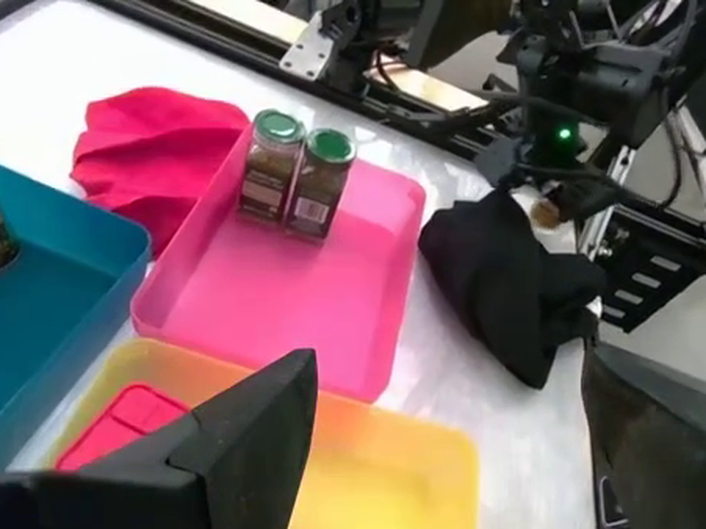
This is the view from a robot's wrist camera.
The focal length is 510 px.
> Which direction of camera yaw, right or left, would take the blue tray located at (10, 349) farther from the middle of the image?
[a] left
[b] right
[b]
> If x were measured rightward from the left edge, which of the blue tray located at (10, 349) and the image centre would have the higher x, the object or the centre?
[a] the centre
[b] the object
[a]
